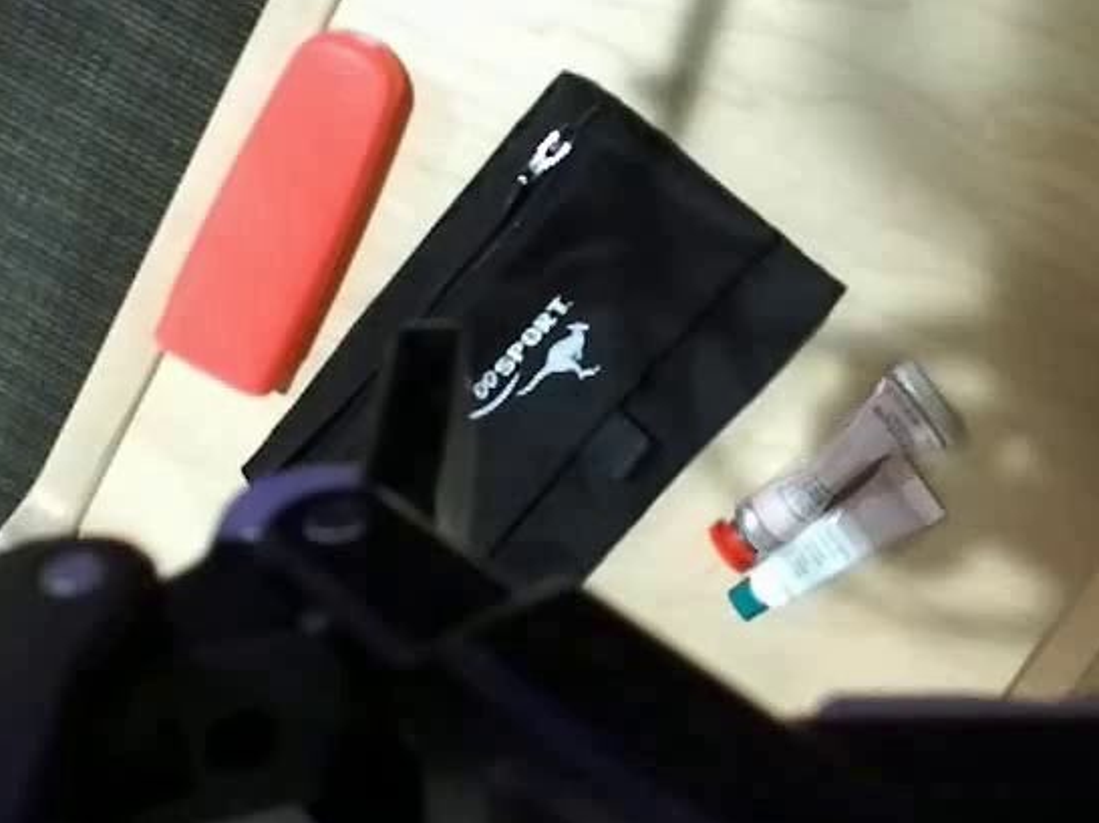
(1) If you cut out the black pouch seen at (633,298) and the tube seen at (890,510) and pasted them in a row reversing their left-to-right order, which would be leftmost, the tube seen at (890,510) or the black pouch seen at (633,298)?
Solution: The tube
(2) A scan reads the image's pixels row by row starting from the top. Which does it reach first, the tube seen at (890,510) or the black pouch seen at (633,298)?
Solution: The black pouch
